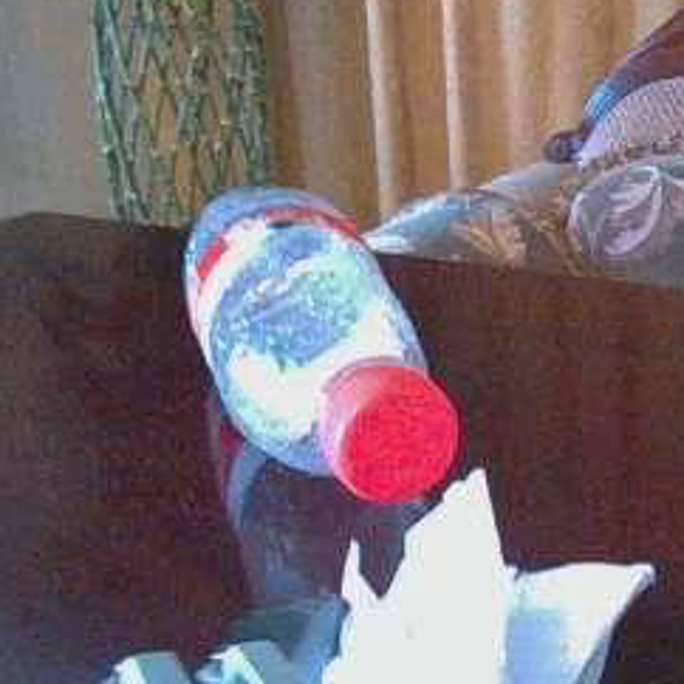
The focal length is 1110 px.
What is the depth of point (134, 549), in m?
0.29
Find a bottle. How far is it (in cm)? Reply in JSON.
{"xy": [312, 351], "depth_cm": 29.6}
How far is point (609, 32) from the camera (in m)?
2.23
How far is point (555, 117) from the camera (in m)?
2.36
